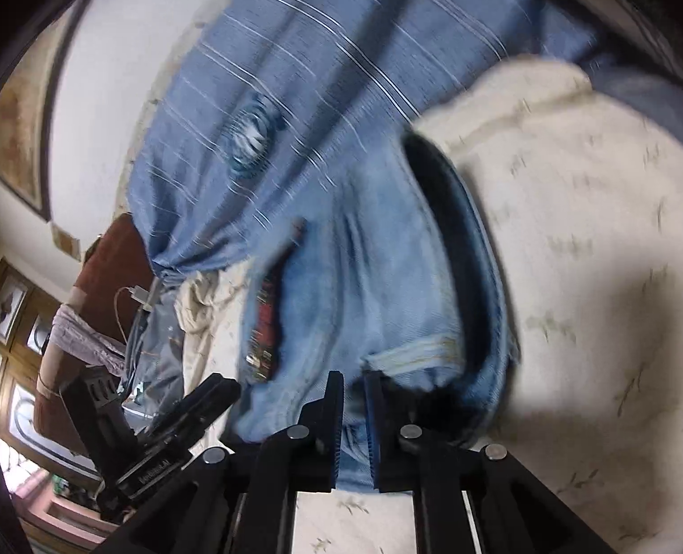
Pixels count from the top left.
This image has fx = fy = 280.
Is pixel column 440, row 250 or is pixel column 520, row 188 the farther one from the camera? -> pixel column 520, row 188
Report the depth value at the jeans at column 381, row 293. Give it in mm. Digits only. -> 141
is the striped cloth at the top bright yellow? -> no, the striped cloth is blue with light stripes.
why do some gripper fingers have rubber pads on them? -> rubber pads add friction so the gripper can hold things without them slipping.
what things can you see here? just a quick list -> denim clothing, striped cloth, printed sheet, wooden furniture, wall frame, black gripper
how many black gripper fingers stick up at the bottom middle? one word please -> two
